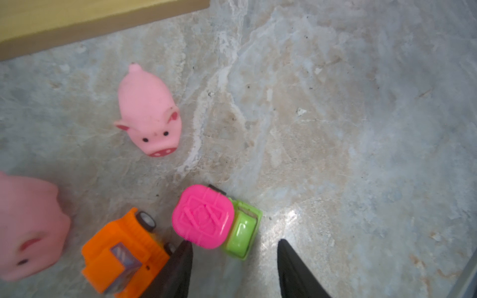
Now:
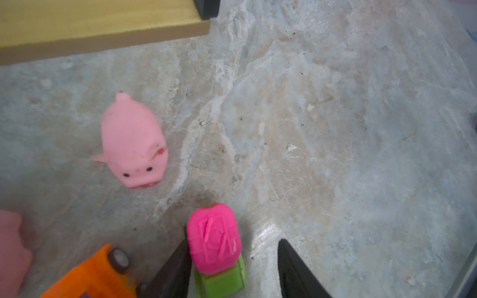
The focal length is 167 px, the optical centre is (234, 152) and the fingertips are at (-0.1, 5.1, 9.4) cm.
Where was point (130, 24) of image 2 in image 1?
[134, 3]
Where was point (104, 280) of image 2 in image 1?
[135, 235]
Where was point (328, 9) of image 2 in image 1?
out of view
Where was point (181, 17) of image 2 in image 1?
out of view
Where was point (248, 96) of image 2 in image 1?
[254, 64]
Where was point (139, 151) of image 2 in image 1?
[155, 116]
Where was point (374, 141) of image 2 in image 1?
[388, 100]
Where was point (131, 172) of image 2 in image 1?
[149, 136]
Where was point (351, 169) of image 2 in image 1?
[365, 129]
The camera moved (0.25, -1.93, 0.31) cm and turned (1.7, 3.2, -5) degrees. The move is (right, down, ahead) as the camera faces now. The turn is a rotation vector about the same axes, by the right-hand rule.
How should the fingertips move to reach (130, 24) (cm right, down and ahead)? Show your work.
Same point in image 1: (134, 3)
Lens distortion: small
Without the rotation = (134, 3) rotated by (-1.7, -3.2, 5) degrees = (137, -2)
Shift in y = -2 − 24 = -26 px
Pixels from centre = -2 − 152 = -154 px
Depth = (focal length × move down − pixels from centre × move ahead) ÷ shift = (167 × (-1.93) − (-154) × 0.31) ÷ (-26) = (-322.31 − (-47.74)) ÷ (-26) = -274.57 ÷ (-26) = 10.6 cm
Right of the camera ≈ -6.7 cm
Down from the camera ≈ -7.7 cm
From the fingertips = (right, down, depth) − fingertips = (-6.7, -7.7, 10.6) − (-0.1, 5.1, 9.4) = (-6.6, -12.8, 1.2) cm
If I closed now, would that point be between the fingertips? no
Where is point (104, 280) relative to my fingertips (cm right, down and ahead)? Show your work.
Same point in image 1: (135, 235)
Lens distortion: small
Without the rotation = (135, 235) rotated by (-1.7, -3.2, 5) degrees = (113, 235)
Shift in y = 235 − 280 = -45 px
Pixels from centre = 235 − 152 = 83 px
Depth = (focal length × move down − pixels from centre × move ahead) ÷ shift = (167 × (-1.93) − 83 × 0.31) ÷ (-45) = (-322.31 − 25.73) ÷ (-45) = -348.04 ÷ (-45) = 7.7 cm
Right of the camera ≈ -6.1 cm
Down from the camera ≈ 5.5 cm
From the fingertips = (right, down, depth) − fingertips = (-6.1, 5.5, 7.7) − (-0.1, 5.1, 9.4) = (-6.0, 0.4, -1.7) cm
If I closed now, would that point be between the fingertips? no
